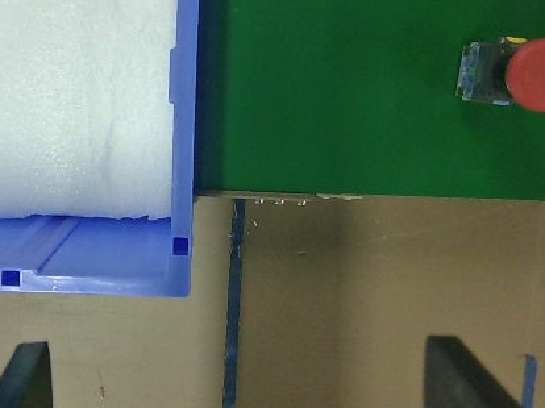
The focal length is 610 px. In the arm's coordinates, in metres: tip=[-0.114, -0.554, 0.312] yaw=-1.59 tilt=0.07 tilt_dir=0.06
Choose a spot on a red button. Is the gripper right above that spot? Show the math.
Red button: at (543, 73)
Where the gripper would land: (207, 189)
Error right in the image ≈ 0.176 m
Error up in the image ≈ 0.079 m
Image right, in the arm's axes = (cos(yaw), sin(yaw)) = (cos(-1.59), sin(-1.59)) = (-0.019, -1.000)
Image up, in the arm's axes = (-sin(yaw), cos(yaw)) = (1.000, -0.019)
Move = error right × image right + error up × image up = 0.176 × (-0.019, -1.000) + 0.079 × (1.000, -0.019) = (0.076, -0.178) m
New position = tip + move = (-0.114, -0.554) + (0.076, -0.178) = (-0.038, -0.732) m
Length of the move = √(0.076² + (-0.178)²) = 0.194 m
Lined up (within 0.02 m)? 0.194 ≥ 0.02, so no
